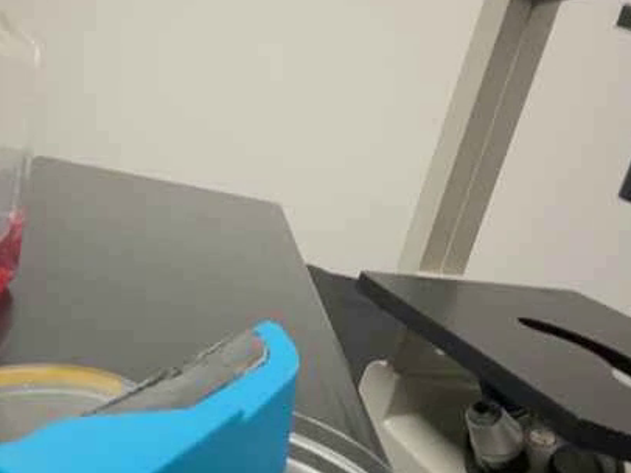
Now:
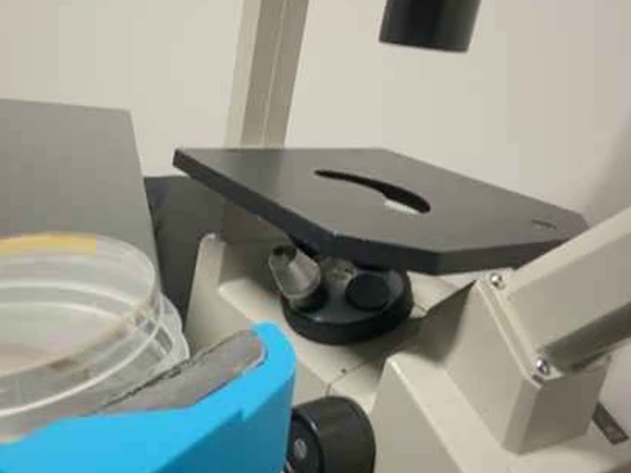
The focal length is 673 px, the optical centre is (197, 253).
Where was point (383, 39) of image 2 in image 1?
[624, 196]
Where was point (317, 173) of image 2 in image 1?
[521, 321]
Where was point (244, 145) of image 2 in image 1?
[424, 272]
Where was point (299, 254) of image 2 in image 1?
[503, 414]
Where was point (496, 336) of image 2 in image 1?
out of view
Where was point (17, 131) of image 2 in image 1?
[183, 223]
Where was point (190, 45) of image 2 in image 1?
[331, 142]
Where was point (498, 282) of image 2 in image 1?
out of view
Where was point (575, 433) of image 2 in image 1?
out of view
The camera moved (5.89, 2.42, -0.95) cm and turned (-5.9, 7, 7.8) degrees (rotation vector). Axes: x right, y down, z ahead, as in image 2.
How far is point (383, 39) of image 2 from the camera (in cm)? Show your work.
Same point in image 1: (624, 196)
Lens distortion: too large to triangulate
Depth by eye ≈ 35.2 cm
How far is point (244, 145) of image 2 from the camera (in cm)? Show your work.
Same point in image 1: (424, 272)
Lens distortion: small
Corrected for the turn = (424, 272) rotated by (5.9, -7, -7.8) degrees = (332, 179)
Shift in x = 332 - 244 = 88 px
Pixels from centre = 332 - 197 = 135 px
Depth = (focal length · move right - pixels from centre · move ahead) / shift = (673 · 5.89 - 135 · (-0.95)) / 88 = (3963.97 - (-128.25)) / 88 = 4092.22 / 88 = 46.5 cm
